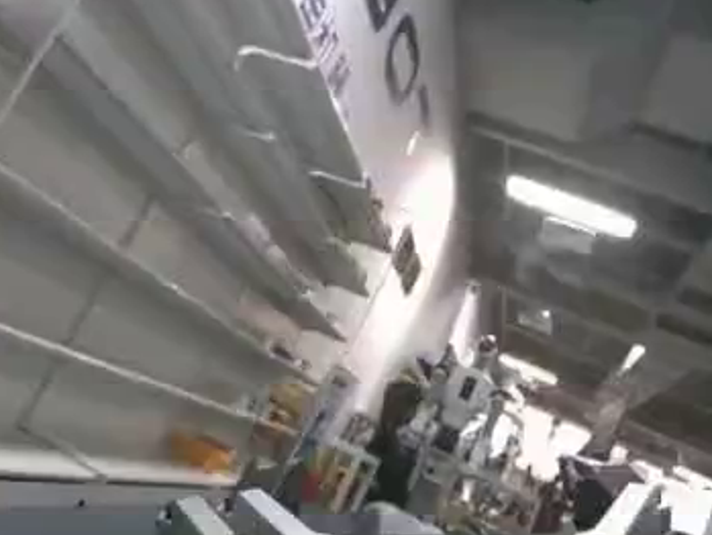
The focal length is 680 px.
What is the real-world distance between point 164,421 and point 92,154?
1.384 metres

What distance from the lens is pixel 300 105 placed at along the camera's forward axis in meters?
2.891

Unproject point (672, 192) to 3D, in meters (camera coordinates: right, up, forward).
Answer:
(2.595, 0.611, 5.401)

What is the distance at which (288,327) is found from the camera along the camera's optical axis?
164.08 inches

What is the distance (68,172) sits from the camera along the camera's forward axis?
2.051 metres

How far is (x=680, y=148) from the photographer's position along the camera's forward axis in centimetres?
548.2

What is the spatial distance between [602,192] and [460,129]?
1.494 meters

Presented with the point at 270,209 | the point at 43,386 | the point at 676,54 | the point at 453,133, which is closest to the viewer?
the point at 43,386

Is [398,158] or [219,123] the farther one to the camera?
[398,158]

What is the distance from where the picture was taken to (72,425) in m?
2.423

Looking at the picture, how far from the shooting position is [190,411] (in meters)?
3.247

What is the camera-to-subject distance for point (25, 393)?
7.023ft

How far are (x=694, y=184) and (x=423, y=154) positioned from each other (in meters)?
2.226

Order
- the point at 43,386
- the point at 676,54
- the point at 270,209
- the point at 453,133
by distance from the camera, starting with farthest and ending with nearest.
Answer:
the point at 453,133 → the point at 676,54 → the point at 270,209 → the point at 43,386

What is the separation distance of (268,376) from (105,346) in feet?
5.153

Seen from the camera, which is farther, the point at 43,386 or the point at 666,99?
the point at 666,99

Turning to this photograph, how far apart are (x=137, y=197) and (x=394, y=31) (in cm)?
225.3

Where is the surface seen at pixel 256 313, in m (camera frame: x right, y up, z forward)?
(-0.522, -0.247, 3.617)

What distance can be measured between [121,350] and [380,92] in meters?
2.346

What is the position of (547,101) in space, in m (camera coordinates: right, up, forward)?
(1.571, 1.351, 5.512)

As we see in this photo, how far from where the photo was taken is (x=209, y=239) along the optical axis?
2.885m

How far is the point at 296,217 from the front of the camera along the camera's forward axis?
329.0 centimetres
